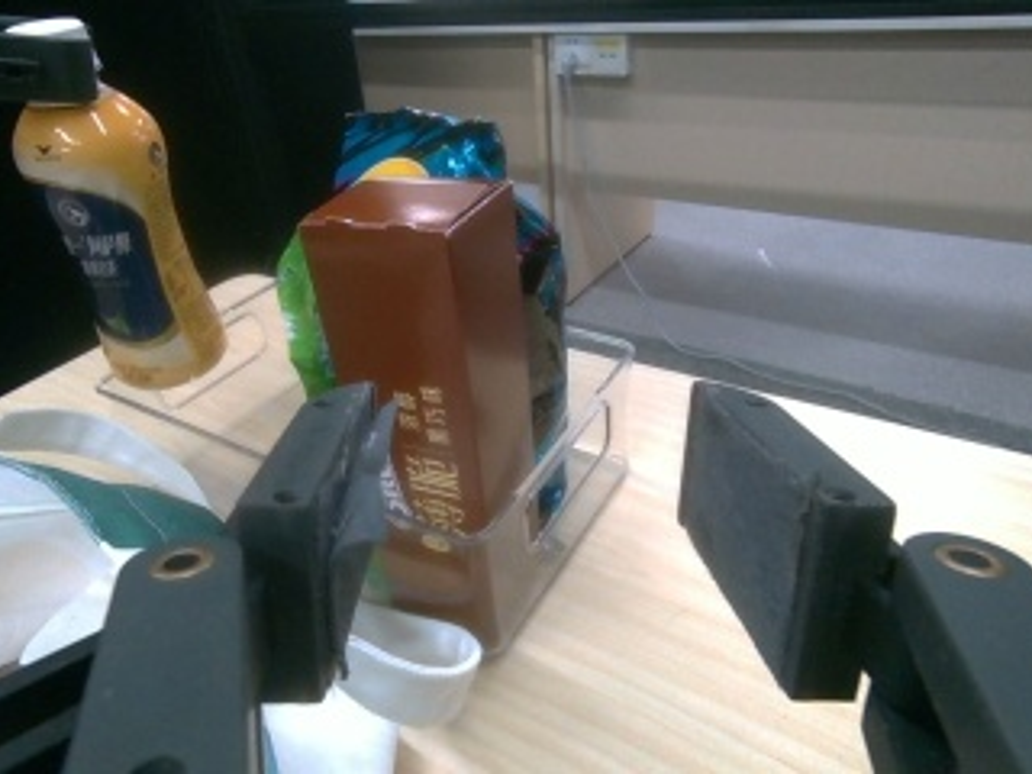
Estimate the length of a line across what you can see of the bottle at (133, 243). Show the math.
Actual span ≈ 12.8 cm
Endpoints: (68, 104), (195, 376)
Span in the image = √((195 − 68)² + (376 − 104)²) = 300 px
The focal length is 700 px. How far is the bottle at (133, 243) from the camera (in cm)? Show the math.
Distance = focal length × actual span / span in the image = 700 × 12.8 / 300 = 29.9 cm
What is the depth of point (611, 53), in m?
1.45
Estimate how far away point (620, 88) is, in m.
1.49
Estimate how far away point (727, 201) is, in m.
1.49
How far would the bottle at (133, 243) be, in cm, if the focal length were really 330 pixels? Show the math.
Distance = focal length × actual span / span in the image = 330 × 12.8 / 300 = 14.1 cm
